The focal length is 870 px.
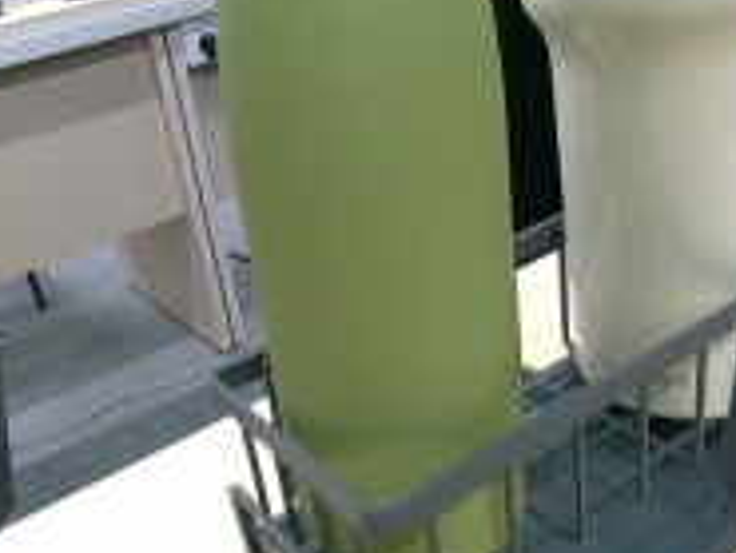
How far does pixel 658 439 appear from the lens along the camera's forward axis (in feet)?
1.097

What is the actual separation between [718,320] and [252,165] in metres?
0.153

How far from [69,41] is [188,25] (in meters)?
0.241

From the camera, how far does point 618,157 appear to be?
0.278 meters

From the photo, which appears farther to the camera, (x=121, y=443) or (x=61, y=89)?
(x=121, y=443)

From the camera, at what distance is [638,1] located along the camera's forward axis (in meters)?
0.245

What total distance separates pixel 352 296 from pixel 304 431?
4.8 centimetres

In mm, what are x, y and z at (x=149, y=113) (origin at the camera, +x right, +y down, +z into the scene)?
(-403, -299, 1561)

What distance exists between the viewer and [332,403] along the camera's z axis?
225mm

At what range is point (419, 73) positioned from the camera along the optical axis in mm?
189

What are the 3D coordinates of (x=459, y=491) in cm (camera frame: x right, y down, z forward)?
(2.2, 5.4, 21.8)

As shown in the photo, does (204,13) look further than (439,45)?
Yes

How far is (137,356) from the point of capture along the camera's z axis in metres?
1.879

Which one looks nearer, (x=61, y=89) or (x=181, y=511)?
(x=181, y=511)

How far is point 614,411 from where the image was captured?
1.084 ft

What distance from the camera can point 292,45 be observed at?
0.186m

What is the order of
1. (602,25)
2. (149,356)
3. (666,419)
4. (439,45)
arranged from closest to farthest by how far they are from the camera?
(439,45) < (602,25) < (666,419) < (149,356)

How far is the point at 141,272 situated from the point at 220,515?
1.767m

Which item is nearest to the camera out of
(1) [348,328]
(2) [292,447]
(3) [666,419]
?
(1) [348,328]

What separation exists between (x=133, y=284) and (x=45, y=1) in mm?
815

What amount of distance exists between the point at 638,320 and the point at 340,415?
0.124 meters

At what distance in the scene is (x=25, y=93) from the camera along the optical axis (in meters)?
1.405

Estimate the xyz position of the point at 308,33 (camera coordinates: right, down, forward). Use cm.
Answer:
(-1.3, -5.2, 18.5)
